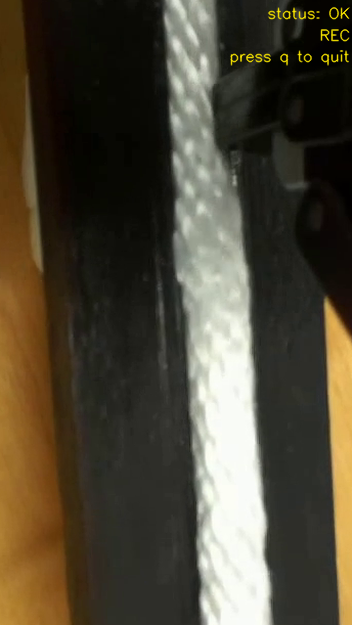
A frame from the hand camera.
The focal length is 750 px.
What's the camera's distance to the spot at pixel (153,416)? 16.8 cm
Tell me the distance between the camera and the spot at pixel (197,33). 16.1 cm
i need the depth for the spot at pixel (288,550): 18.9 cm
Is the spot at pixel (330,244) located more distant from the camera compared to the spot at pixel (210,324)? No
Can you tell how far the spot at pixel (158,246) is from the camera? 16.3 cm
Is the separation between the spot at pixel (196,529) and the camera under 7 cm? No
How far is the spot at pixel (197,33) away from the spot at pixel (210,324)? 6.5 cm
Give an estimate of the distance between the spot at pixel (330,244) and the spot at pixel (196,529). 8.8 cm
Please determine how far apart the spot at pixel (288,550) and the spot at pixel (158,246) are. 8.3 cm
